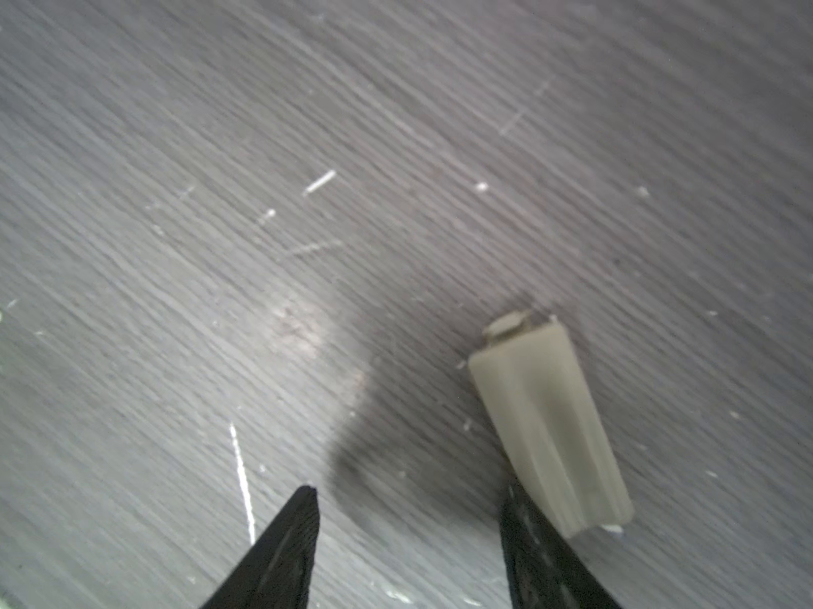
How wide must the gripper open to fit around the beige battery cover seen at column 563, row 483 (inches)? 1.0
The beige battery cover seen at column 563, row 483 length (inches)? 2.3
